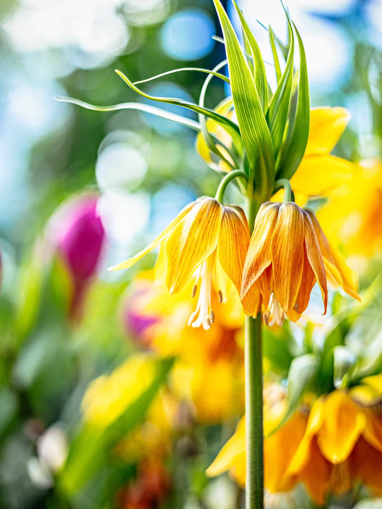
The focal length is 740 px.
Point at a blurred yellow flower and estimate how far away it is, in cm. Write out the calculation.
Location: (314, 159)
Endpoints: (197, 137), (352, 165)
Span in the image = sqrt((352 - 197)^2 + (165 - 137)^2) = 158 px
Physical span ≈ 7.9 cm
Distance from the camera = focal length * physical span / span in the image = 740 * 7.9 / 158 = 37.0 cm
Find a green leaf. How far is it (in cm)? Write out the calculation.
Location: (300, 122)
Endpoints: (291, 177), (295, 26)
Span in the image = sqrt((295 - 291)^2 + (177 - 26)^2) = 151 px
Physical span ≈ 6.4 cm
Distance from the camera = focal length * physical span / span in the image = 740 * 6.4 / 151 = 31.4 cm
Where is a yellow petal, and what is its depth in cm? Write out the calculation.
Location: (288, 254)
Endpoints: (285, 311), (289, 201)
Span in the image = sqrt((289 - 285)^2 + (311 - 201)^2) = 110 px
Physical span ≈ 4.5 cm
Distance from the camera = focal length * physical span / span in the image = 740 * 4.5 / 110 = 30.3 cm
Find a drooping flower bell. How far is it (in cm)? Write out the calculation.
Location: (201, 253)
Endpoints: (188, 323), (218, 202)
Span in the image = sqrt((218 - 188)^2 + (323 - 202)^2) = 125 px
Physical span ≈ 5.4 cm
Distance from the camera = focal length * physical span / span in the image = 740 * 5.4 / 125 = 32.0 cm
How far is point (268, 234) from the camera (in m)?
0.304
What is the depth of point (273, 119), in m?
0.327
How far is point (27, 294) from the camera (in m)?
0.610
